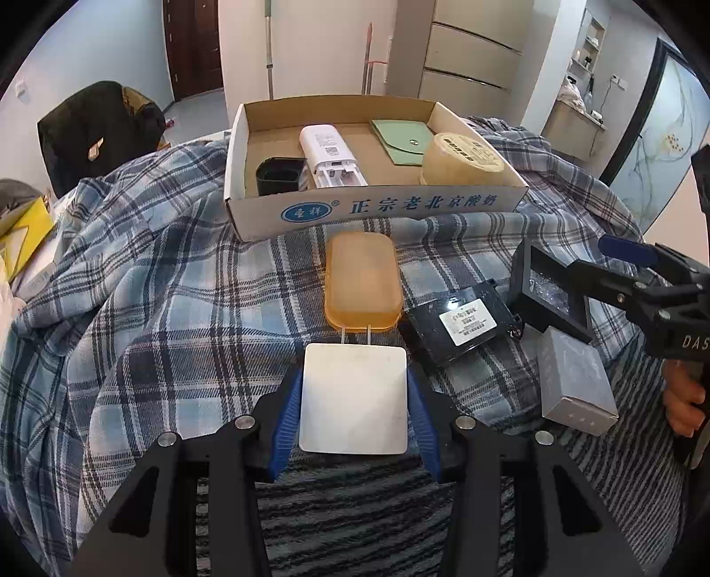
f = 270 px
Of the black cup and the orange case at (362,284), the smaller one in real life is the black cup.
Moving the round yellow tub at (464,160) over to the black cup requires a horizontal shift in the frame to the left.
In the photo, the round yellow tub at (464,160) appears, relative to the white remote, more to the right.
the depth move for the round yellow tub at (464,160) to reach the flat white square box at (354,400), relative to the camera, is closer
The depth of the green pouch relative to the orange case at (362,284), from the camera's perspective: farther.
